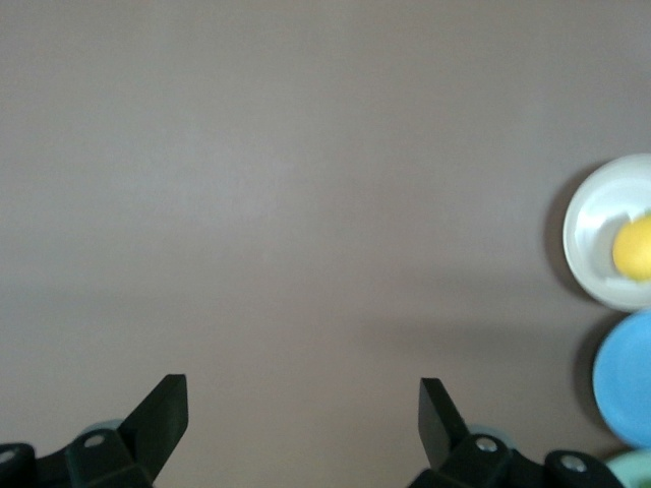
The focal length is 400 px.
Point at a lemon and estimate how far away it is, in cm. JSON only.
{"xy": [635, 248], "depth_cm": 48.7}
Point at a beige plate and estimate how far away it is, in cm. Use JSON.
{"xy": [596, 239], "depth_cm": 52.0}
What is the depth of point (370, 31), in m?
0.523
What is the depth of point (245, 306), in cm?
55.4
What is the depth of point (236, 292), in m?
0.554
